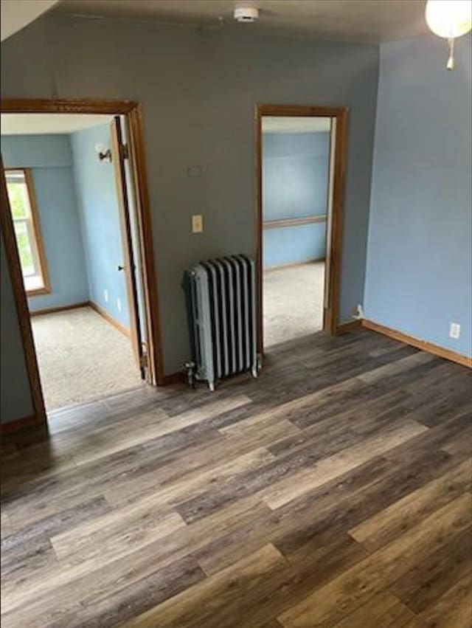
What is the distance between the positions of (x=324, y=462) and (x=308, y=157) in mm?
5497

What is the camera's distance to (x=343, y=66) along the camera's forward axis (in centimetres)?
363

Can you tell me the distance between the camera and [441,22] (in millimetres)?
2084

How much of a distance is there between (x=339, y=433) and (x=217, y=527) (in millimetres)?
1056

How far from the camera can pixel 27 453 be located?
2.82 metres

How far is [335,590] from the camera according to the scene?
1916mm

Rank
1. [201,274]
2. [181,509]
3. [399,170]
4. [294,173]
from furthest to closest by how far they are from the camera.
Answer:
[294,173], [399,170], [201,274], [181,509]

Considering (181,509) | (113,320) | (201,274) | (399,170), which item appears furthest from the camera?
(113,320)

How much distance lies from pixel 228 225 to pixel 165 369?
119 cm

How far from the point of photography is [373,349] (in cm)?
411

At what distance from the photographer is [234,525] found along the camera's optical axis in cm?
226

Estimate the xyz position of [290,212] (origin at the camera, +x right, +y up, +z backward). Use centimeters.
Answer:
(84, 156, -717)

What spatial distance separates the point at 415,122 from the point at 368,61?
63cm

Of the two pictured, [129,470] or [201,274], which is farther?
[201,274]

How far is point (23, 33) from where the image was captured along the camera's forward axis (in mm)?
898

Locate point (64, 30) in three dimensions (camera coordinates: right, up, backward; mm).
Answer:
(-939, 1550, -2543)

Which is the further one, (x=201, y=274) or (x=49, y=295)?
(x=49, y=295)

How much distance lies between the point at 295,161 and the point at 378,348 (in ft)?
12.7

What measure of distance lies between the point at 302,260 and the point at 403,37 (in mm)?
4185

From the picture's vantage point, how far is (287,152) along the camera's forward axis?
682 centimetres

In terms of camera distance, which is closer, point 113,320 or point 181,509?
point 181,509

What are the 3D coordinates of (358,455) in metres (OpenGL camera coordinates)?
(0.72, -0.83, -2.74)

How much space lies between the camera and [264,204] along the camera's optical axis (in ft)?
22.2
